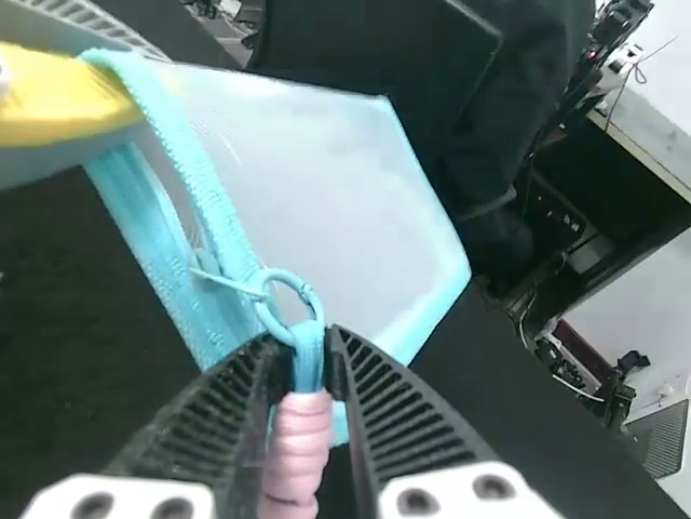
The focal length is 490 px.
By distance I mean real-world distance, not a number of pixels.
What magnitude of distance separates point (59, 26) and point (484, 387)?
39.8 centimetres

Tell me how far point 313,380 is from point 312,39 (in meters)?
0.590

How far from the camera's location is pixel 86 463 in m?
0.265

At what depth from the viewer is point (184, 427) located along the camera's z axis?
0.290 ft

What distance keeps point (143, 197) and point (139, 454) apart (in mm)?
91

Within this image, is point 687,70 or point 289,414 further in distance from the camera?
point 687,70

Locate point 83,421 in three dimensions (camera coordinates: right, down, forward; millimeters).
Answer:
(-144, 93, 276)

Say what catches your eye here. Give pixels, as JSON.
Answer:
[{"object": "slider ring", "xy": [286, 297]}]

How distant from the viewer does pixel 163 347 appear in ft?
1.056

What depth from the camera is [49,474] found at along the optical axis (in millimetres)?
254

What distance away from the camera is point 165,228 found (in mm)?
153

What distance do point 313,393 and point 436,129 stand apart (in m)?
0.561

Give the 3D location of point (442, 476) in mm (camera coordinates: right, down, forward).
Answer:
(16, 34, 77)

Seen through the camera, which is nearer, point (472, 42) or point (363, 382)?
point (363, 382)

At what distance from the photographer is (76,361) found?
29.3cm

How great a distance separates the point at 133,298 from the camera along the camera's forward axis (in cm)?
33.3

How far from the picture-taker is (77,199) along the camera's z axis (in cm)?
36.0
